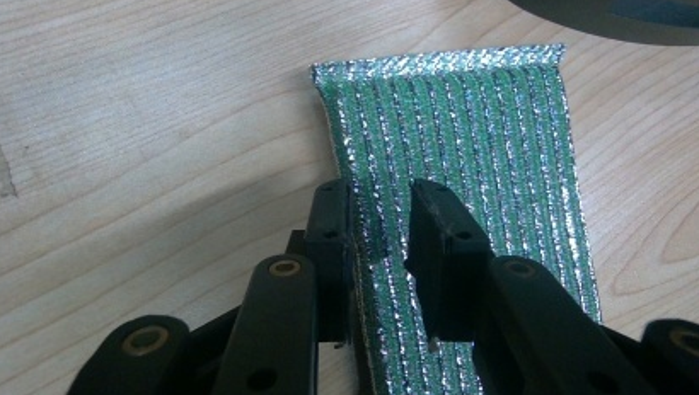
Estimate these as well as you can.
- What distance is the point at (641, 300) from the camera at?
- 153 millimetres
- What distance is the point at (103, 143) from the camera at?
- 117 millimetres
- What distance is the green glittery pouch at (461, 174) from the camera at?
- 118 millimetres
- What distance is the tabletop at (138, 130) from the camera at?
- 120 millimetres
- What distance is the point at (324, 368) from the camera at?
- 127 millimetres
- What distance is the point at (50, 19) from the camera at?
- 116 millimetres
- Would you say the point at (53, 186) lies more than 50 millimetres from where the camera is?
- yes
